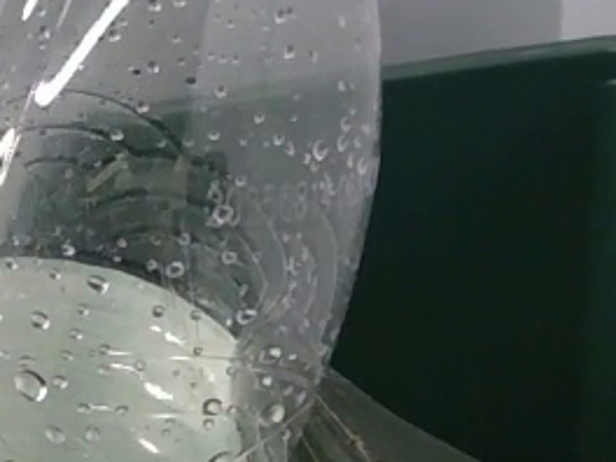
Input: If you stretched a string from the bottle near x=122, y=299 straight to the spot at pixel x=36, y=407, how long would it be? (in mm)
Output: 14 mm.
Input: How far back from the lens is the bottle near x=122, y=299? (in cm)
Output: 9.9 cm.
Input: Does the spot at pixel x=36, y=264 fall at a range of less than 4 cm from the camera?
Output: No.
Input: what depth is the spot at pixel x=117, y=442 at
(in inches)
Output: 4.0 in.
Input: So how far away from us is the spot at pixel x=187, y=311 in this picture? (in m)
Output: 0.101 m.
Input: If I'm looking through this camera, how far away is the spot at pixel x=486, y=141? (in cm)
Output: 45.2 cm.
